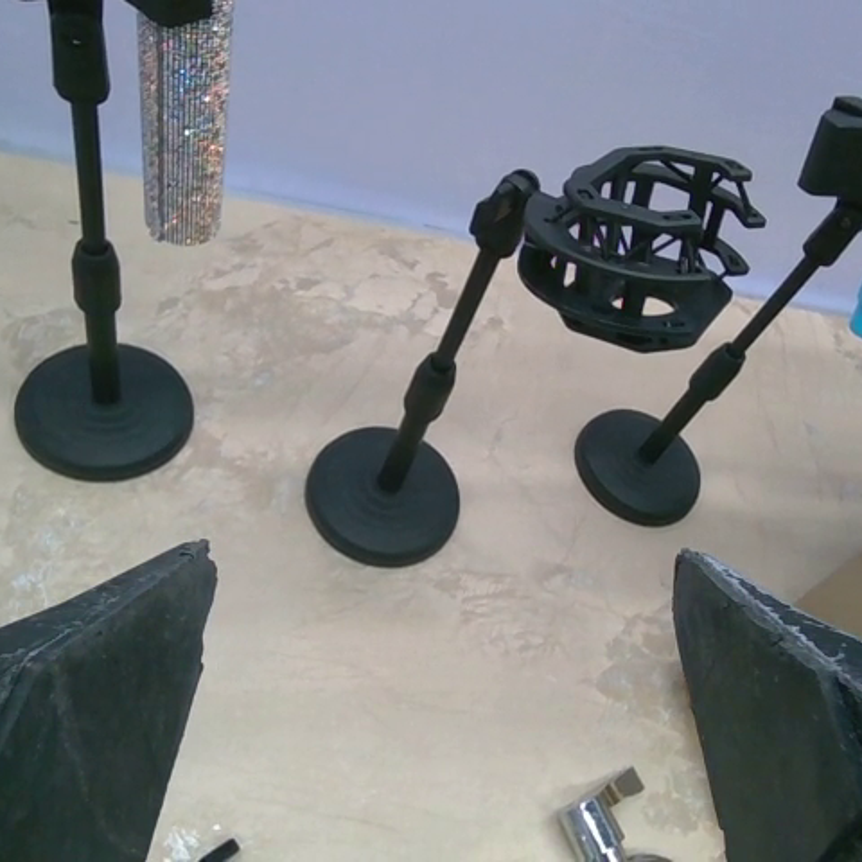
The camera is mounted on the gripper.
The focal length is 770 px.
Would a rule saying the gripper must be to the left of the silver microphone, in the camera's view, be satisfied?
No.

Is the silver microphone farther from the right or left edge of the photo?
Right.

